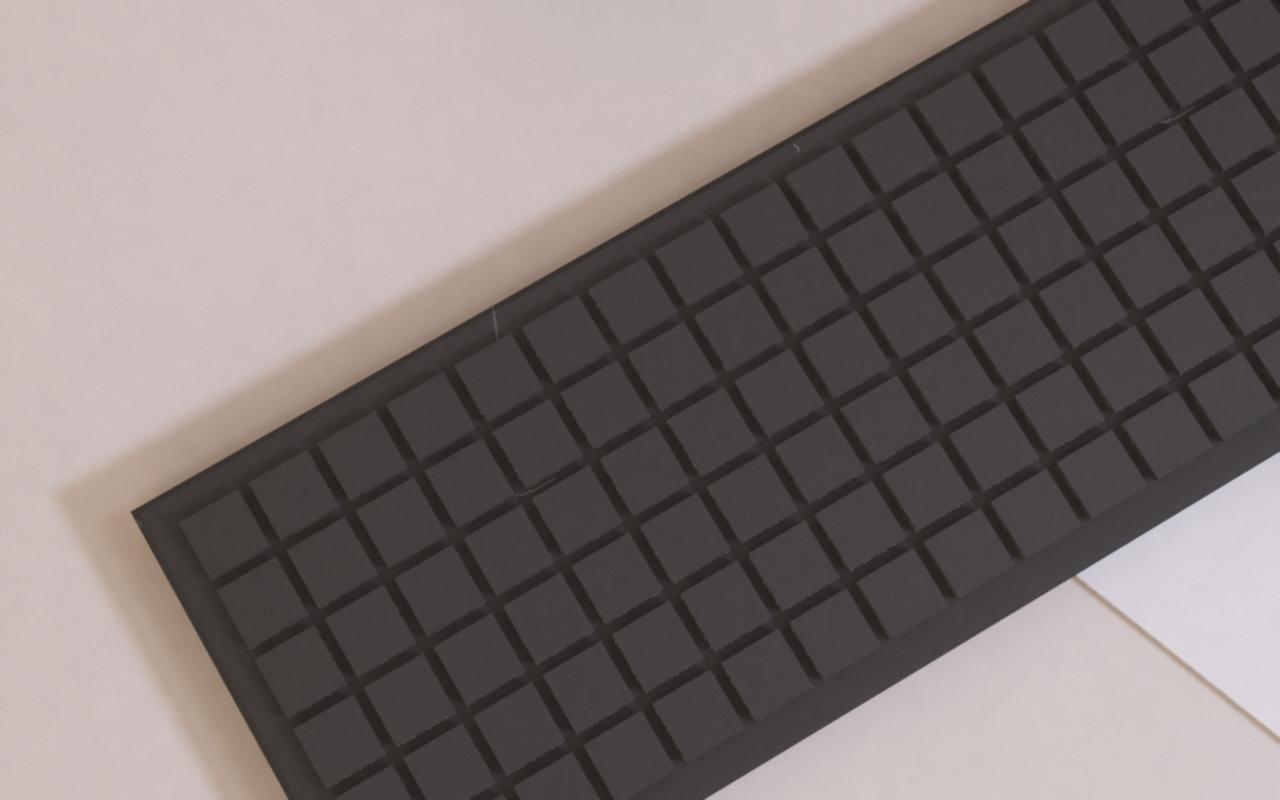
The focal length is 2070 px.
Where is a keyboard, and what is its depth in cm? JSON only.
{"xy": [770, 430], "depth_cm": 50.4}
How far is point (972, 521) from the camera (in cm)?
50.0
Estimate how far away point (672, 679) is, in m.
0.495
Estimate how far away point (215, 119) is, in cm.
53.8
